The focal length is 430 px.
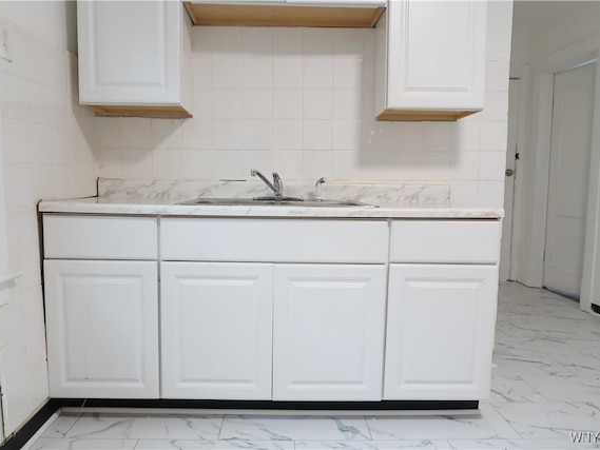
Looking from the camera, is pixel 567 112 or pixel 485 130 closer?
pixel 485 130

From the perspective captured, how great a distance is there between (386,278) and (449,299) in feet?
0.83

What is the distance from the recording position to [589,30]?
3251mm

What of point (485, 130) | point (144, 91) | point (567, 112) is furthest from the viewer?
point (567, 112)

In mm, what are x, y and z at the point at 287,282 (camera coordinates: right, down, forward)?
(-47, 216, 1612)

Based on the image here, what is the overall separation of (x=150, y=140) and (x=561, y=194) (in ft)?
11.3

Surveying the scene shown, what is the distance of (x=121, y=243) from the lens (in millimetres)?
1583

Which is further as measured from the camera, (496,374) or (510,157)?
(510,157)

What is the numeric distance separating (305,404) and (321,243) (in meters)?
0.65

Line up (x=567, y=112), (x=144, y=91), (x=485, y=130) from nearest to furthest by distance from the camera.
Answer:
(x=144, y=91), (x=485, y=130), (x=567, y=112)

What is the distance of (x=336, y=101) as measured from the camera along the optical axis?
212cm

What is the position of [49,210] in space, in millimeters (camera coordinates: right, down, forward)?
(-902, -53, 1548)

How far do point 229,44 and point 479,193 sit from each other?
1.42 meters

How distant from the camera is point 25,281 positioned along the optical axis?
4.88ft

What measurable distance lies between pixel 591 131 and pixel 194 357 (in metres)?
3.50

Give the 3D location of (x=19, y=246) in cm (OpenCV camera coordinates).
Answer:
(-94, 7, 145)

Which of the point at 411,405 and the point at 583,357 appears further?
the point at 583,357

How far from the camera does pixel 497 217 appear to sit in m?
1.61

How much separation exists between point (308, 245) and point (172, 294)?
537mm

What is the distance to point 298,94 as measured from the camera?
6.94 feet

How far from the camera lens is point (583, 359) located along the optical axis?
7.73 feet

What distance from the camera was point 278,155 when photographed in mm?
2138

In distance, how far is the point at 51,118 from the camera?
1646 millimetres
